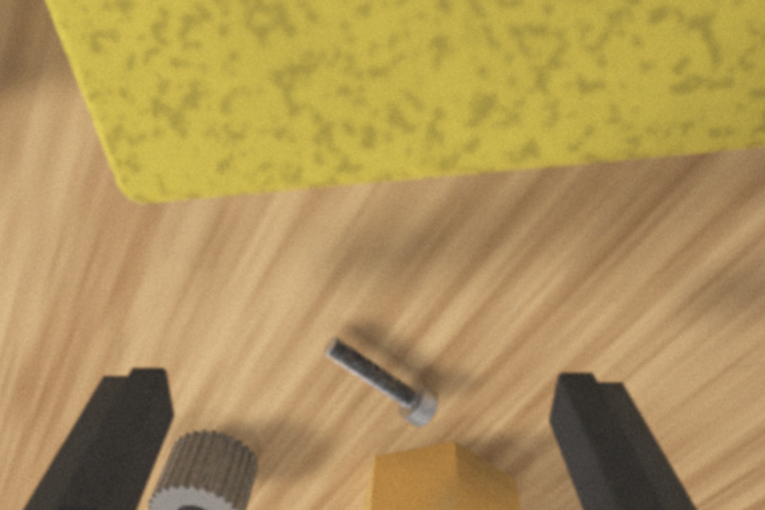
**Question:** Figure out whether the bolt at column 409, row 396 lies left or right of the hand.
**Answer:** Right.

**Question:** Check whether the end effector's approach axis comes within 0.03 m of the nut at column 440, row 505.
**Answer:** No.

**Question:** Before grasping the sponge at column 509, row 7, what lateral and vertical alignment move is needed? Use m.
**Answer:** 0.015 m to the right, 0.071 m up.

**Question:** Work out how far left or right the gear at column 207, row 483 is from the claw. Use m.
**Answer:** 0.038 m to the left.

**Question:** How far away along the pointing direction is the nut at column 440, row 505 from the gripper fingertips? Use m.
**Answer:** 0.008 m.

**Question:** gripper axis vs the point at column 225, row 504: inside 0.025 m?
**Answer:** No.

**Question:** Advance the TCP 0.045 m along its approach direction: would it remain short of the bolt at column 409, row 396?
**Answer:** No.

